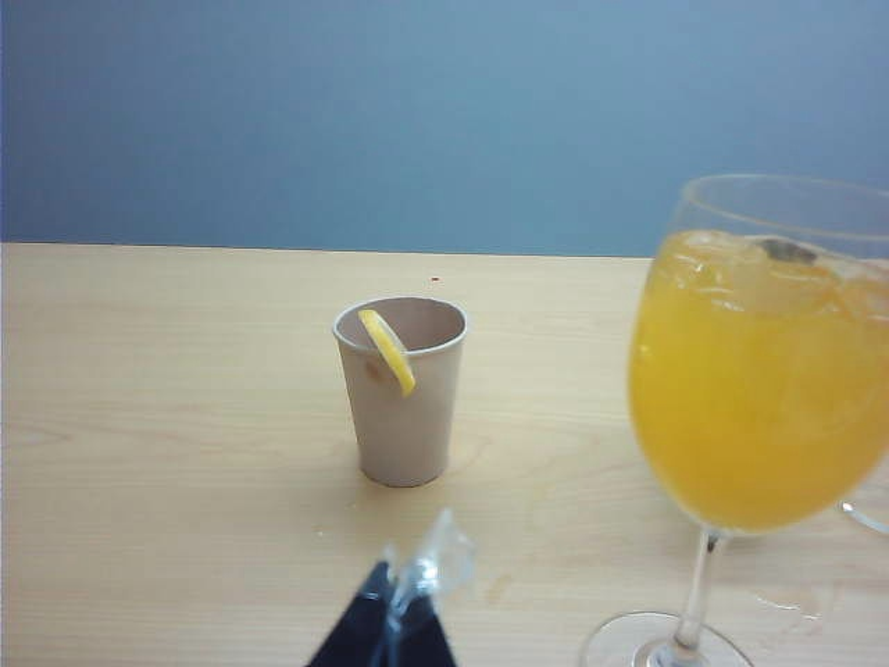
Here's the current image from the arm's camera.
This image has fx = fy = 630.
[request] Would lining up on the lemon slice near (391, 346) mean heading right? Yes or no?
[reply] no
[request] Forward gap along the tool axis between gripper tips and the lemon slice near (391, 346)? Tell me briefly.
[reply] The lemon slice near (391, 346) is 7.3 in ahead.
